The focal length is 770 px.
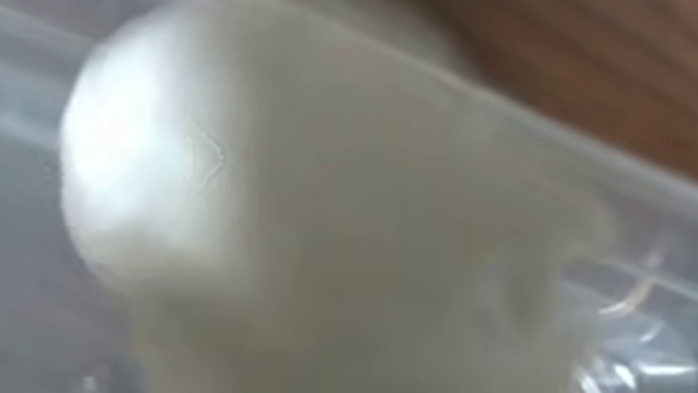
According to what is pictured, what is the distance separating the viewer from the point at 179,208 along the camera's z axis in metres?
0.20

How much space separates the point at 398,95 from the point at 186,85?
0.06m

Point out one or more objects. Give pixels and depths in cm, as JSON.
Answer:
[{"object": "crumpled white napkin", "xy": [334, 283], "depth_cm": 20.2}]

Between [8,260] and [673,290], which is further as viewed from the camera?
[673,290]

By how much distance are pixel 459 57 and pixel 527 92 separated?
0.078ft

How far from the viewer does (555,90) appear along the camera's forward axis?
23.9 centimetres

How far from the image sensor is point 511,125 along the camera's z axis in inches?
9.12

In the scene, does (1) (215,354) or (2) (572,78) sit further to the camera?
(2) (572,78)

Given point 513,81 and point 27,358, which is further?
point 513,81

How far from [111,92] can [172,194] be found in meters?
0.03

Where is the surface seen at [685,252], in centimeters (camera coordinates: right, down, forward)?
(10.4, 1.8, 23.7)

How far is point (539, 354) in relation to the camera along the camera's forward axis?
0.707 feet

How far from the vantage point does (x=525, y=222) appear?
22.2cm

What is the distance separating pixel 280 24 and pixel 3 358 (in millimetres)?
114

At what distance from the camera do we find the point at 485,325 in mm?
212

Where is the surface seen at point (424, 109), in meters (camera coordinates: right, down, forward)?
(0.022, -0.025, 0.223)

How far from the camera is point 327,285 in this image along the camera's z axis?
0.661 feet

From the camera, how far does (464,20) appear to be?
0.776 feet
